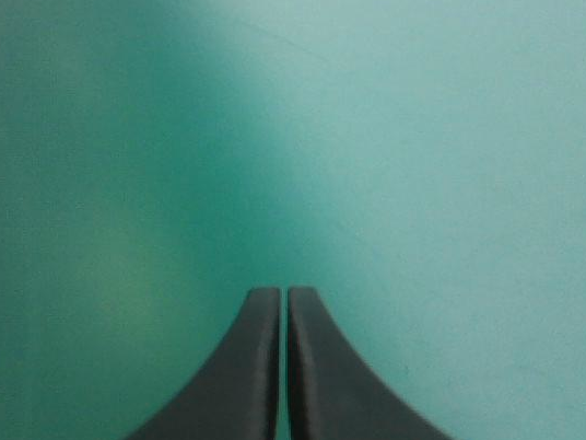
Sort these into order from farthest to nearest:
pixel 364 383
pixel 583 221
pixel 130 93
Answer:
pixel 130 93, pixel 583 221, pixel 364 383

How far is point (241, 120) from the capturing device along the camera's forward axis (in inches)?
14.22

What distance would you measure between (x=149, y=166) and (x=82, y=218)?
0.179ft

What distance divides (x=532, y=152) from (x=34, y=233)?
0.31m

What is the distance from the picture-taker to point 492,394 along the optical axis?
0.26 m

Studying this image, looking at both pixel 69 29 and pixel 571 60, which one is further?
pixel 69 29

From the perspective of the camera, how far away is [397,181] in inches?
12.37

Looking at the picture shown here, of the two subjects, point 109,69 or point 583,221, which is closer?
point 583,221

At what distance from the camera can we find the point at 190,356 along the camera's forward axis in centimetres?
29.6

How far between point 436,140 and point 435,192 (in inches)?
1.36

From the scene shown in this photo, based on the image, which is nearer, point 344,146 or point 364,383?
point 364,383

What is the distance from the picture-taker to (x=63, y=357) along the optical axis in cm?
31.4

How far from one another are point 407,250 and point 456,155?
0.07 metres

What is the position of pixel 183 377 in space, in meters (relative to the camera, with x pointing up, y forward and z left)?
(-0.083, 0.293, 0.058)

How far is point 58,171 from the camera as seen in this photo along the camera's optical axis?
1.247 feet

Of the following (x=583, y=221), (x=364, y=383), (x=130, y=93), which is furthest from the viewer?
(x=130, y=93)

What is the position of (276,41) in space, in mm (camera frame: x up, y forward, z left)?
(130, 385, 12)

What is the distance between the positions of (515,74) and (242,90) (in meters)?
0.18

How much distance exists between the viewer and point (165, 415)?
0.237ft

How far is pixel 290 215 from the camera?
0.32 metres

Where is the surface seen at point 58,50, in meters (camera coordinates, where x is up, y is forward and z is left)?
(0.140, 0.439, 0.194)

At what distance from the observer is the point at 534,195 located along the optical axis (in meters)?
0.29

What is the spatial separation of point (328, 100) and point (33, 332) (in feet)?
0.76
